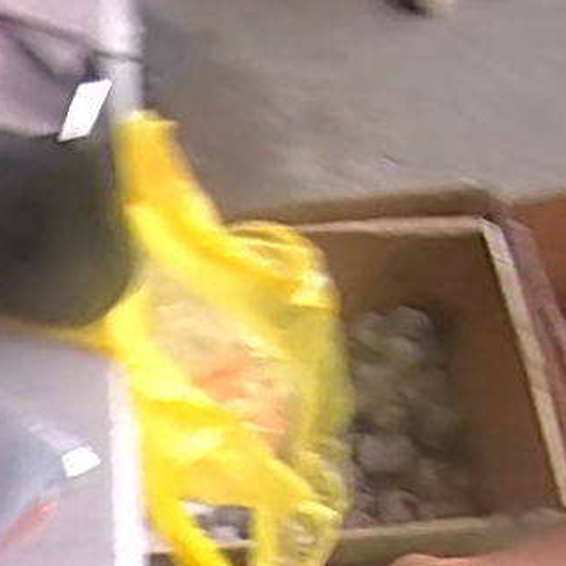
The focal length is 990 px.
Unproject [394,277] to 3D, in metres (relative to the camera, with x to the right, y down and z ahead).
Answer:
(0.099, -0.003, 0.926)

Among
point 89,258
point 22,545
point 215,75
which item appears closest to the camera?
point 22,545

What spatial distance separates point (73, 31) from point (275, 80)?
0.92 meters

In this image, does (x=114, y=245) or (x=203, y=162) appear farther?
(x=203, y=162)

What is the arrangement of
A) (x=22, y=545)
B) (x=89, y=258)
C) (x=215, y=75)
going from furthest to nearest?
(x=215, y=75) > (x=89, y=258) > (x=22, y=545)

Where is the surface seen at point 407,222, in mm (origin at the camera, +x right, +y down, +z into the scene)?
(103, -49, 872)

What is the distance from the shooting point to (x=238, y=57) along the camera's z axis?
4.527ft

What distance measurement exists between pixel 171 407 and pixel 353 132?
1004 millimetres

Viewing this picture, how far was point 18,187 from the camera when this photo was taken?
0.39 meters

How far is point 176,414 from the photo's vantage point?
410mm

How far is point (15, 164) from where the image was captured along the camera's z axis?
1.268ft

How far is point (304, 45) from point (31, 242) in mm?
1078

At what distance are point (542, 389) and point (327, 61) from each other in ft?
2.40

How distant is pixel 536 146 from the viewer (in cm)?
142.1

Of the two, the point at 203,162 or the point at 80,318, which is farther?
the point at 203,162

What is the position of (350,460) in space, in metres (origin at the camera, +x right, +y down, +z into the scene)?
(0.059, 0.157, 0.876)

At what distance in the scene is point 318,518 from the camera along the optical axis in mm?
484

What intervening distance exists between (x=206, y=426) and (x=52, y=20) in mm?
210

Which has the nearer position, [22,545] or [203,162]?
[22,545]

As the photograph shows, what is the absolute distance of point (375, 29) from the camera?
4.740ft

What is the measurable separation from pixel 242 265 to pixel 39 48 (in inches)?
5.94

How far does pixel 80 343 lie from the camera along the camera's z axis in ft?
1.29

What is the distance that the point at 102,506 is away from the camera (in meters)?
0.36
